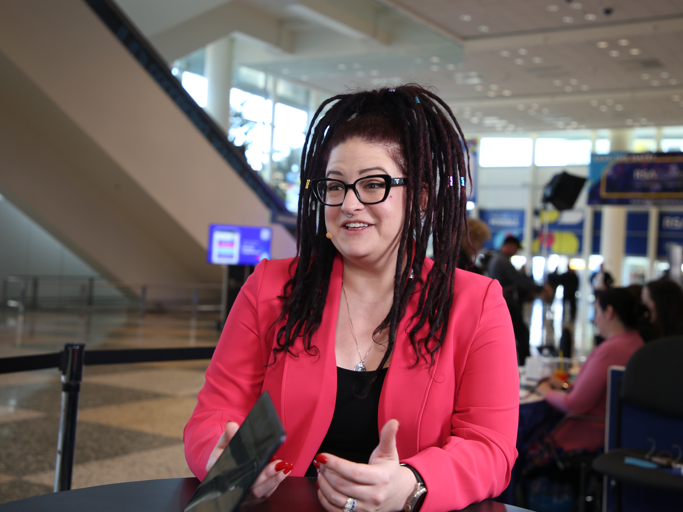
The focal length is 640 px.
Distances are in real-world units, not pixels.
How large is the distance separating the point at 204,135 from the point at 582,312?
12971 mm

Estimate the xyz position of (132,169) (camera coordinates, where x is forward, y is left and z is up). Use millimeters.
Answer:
(9500, 3102, 1280)

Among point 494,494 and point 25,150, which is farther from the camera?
point 25,150

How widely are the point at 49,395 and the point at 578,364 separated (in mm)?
4193

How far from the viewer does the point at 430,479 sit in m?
1.11

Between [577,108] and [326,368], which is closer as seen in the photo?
[326,368]

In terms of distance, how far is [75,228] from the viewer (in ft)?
34.6

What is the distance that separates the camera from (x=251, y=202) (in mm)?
11783

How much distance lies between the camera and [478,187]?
23311 millimetres

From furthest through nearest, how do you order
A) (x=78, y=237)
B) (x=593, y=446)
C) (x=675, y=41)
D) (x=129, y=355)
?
(x=675, y=41), (x=78, y=237), (x=593, y=446), (x=129, y=355)

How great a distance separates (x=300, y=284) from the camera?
1.49 meters

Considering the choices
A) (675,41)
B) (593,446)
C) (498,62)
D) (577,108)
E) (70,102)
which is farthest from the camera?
(577,108)

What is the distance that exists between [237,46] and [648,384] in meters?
14.3

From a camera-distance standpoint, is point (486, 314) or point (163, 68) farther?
point (163, 68)

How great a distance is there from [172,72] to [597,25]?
8.23 m

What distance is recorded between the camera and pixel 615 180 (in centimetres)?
1420

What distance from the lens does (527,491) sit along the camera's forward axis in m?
3.13

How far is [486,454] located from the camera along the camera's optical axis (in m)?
1.24

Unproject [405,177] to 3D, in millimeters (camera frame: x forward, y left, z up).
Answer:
(1396, -141, 171)

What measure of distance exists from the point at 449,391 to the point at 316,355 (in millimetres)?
292

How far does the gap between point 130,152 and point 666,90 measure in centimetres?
1358

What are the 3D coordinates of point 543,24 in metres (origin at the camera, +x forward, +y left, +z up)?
(12.52, -3.97, 4.56)

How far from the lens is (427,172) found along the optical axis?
4.70 ft
